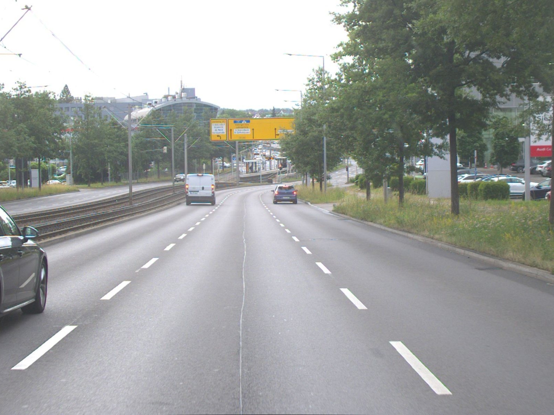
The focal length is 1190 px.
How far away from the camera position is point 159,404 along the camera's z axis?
325 inches

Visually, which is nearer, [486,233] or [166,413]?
[166,413]

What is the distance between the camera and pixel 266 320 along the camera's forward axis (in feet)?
44.1

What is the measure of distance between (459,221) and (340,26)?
7.69 m

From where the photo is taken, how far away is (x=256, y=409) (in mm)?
8144

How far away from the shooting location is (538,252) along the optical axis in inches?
878

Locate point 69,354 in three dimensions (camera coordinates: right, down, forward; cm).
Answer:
(-188, 132, 1071)

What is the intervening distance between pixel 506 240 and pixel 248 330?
1309 centimetres

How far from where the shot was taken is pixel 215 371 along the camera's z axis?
9741 millimetres

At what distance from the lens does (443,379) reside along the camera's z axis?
946 centimetres

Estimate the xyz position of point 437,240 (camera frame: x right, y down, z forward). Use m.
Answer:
(4.16, 0.86, 30.86)

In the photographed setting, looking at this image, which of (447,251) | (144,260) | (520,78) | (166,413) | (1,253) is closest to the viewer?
(166,413)

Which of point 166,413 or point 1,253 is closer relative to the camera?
point 166,413

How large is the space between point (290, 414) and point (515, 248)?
625 inches

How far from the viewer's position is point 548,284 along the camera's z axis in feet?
59.9

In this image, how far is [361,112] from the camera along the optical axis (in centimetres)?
4906

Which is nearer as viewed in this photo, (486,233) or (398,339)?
(398,339)

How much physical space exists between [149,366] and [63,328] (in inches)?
114

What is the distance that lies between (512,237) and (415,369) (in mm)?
15779

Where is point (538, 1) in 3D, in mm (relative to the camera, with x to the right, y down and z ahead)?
(5403, -4216, 24525)

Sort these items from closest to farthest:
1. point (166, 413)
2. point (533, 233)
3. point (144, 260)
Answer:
point (166, 413), point (144, 260), point (533, 233)

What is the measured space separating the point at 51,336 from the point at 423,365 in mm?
3887

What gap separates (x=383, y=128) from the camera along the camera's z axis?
55041 mm
